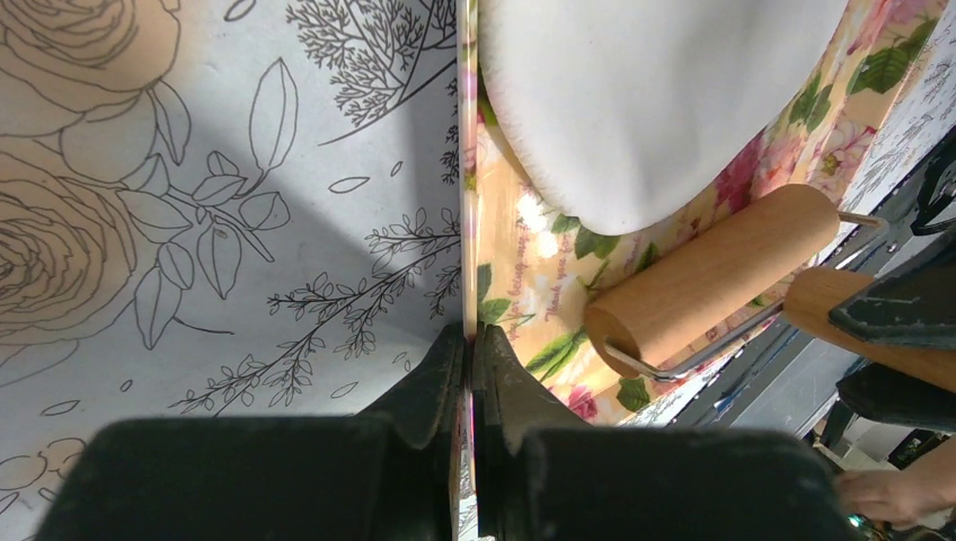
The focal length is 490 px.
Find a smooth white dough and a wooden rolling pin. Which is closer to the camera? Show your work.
Smooth white dough: at (638, 85), depth: about 12.1 cm
Wooden rolling pin: at (672, 301), depth: about 16.5 cm
Comparison: 12.1 < 16.5
Closer: smooth white dough
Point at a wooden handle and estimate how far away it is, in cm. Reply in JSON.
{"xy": [824, 286], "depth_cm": 17.7}
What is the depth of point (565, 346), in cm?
18.3
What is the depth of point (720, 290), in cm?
17.0
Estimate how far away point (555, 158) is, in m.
0.12
